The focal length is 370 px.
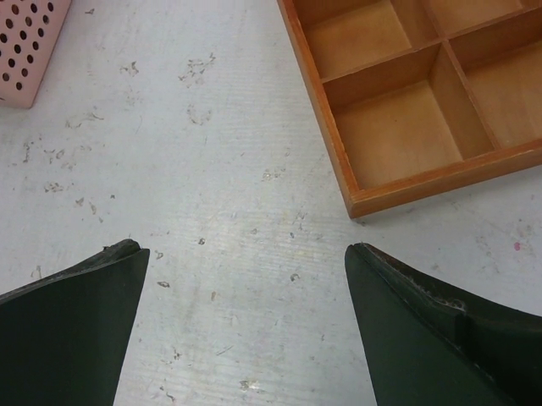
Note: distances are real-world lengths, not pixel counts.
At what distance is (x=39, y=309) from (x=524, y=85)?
0.32 m

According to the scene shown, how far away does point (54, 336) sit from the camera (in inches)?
3.10

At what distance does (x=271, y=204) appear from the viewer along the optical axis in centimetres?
28.6

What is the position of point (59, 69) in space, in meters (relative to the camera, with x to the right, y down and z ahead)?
(-0.216, -0.136, 0.362)

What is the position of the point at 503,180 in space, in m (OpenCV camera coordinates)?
(0.160, -0.015, 0.260)

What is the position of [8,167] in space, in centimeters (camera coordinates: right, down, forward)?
(-25.8, -3.4, 34.4)

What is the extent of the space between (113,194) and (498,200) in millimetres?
297

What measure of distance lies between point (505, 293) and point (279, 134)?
192 mm

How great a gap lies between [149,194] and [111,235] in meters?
0.05

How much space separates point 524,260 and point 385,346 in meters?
0.19

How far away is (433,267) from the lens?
25.4cm

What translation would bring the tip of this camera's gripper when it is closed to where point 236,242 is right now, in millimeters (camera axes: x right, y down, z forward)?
(-16, 12, 134)

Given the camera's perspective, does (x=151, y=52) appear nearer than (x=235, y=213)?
No

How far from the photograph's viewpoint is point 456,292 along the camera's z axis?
0.09 metres

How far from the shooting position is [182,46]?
1.115ft

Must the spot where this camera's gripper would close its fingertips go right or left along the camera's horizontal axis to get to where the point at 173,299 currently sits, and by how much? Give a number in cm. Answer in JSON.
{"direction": "left", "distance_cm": 6.5}

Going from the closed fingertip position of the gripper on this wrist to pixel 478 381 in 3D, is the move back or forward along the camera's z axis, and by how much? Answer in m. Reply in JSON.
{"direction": "back", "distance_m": 0.083}

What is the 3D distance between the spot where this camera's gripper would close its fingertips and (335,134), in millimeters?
121

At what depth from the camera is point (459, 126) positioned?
0.26 meters

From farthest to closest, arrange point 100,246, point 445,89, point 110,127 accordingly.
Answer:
point 110,127 → point 100,246 → point 445,89

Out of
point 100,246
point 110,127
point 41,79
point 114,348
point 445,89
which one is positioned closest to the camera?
point 114,348

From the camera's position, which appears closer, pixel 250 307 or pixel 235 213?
pixel 250 307

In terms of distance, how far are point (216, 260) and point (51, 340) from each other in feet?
0.68

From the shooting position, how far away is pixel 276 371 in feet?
0.84

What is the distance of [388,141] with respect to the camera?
278mm

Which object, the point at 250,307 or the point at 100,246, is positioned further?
the point at 100,246

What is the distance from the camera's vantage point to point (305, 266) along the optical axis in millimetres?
269
